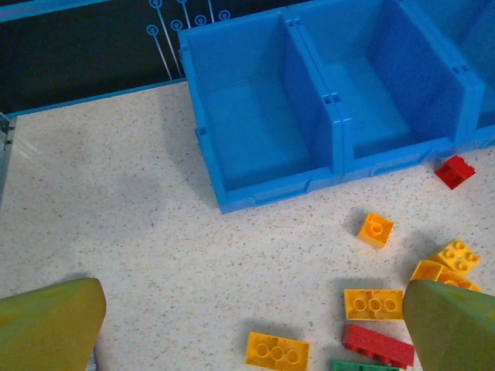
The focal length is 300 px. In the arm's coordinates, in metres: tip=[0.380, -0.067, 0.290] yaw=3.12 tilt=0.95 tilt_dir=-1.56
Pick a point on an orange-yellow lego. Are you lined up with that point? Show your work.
Orange-yellow lego: at (271, 352)
Going straight down, the gripper lands at: (262, 328)
Gap right in the picture ≈ 0.008 m
Gap up in the picture ≈ -0.022 m
Picture right, in the arm's axes = (cos(yaw), sin(yaw)) = (cos(3.12), sin(3.12)) = (-1.000, 0.022)
Picture up, in the arm's axes = (-sin(yaw), cos(yaw)) = (-0.022, -1.000)
Move = gap right · picture right + gap up · picture up = 0.008 · (-1.000, 0.022) + (-0.022) · (-0.022, -1.000) = (-0.008, 0.022) m
Goal = tip + move = (0.380, -0.067) + (-0.008, 0.022) = (0.372, -0.045) m
Length of the move = √((-0.008)² + 0.022²) = 0.023 m
Lined up (within 0.02 m)? 0.023 ≥ 0.02, so no
